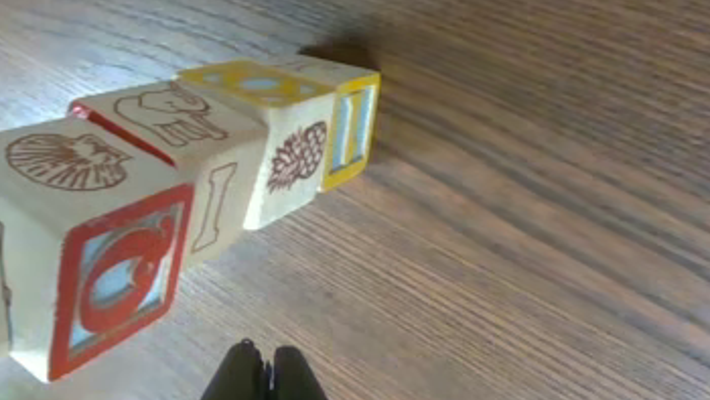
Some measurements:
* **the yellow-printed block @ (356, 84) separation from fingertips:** 3.8 inches
